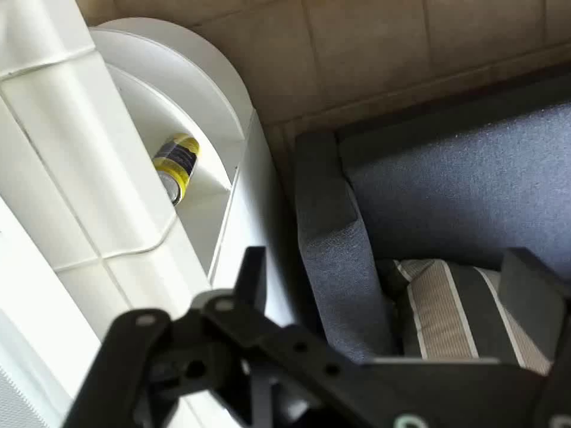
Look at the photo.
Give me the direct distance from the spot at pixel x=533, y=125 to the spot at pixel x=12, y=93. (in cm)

86.4 centimetres

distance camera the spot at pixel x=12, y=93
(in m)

0.313 metres

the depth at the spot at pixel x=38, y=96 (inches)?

12.3 inches

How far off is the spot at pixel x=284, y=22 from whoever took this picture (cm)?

115.3 centimetres

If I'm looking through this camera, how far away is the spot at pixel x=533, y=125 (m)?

0.842 metres

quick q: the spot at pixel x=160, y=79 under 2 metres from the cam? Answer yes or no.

yes

